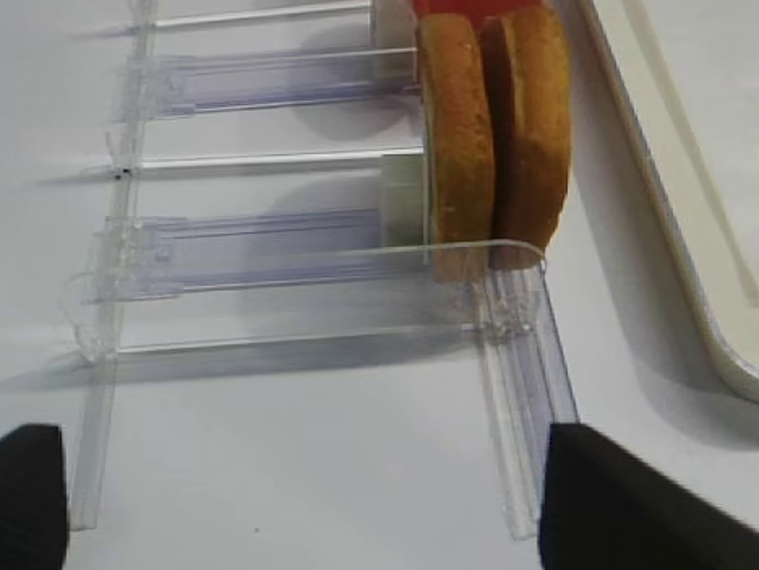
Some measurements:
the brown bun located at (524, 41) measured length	80 millimeters
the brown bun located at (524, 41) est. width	24 millimeters
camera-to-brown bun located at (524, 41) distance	264 millimeters
